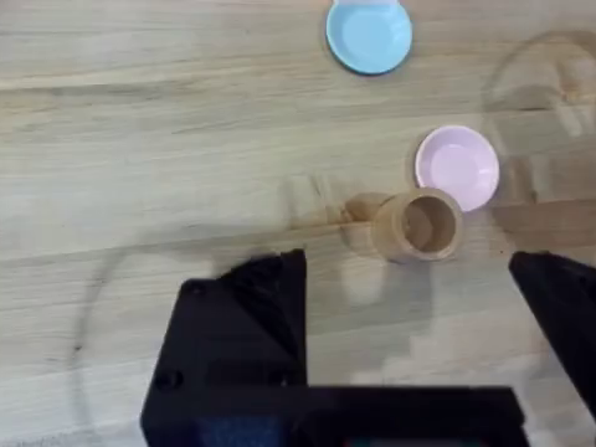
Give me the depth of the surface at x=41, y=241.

It's about 14.3 in away.

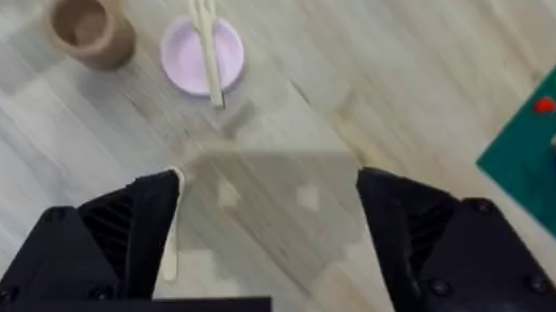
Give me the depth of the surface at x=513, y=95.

It's about 17.1 in away.

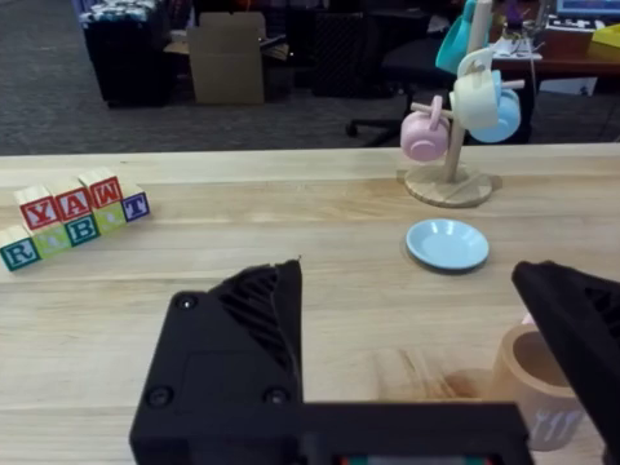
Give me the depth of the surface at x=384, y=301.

It's about 16.4 in away.

